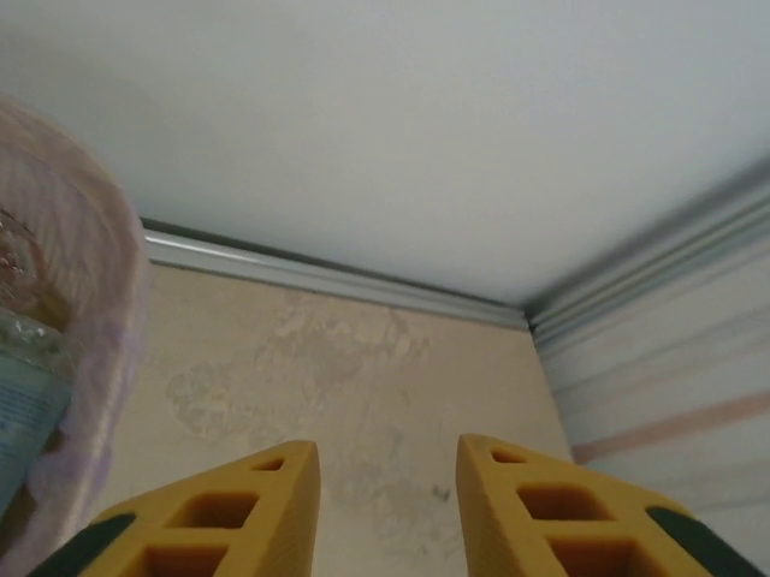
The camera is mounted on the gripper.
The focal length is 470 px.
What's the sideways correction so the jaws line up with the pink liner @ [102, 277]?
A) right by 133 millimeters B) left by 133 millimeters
B

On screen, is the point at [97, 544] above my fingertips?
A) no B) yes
A

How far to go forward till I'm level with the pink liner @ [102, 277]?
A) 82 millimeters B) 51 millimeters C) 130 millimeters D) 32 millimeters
C

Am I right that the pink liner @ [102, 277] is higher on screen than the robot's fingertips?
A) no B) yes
B

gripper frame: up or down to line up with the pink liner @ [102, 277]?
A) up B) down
B

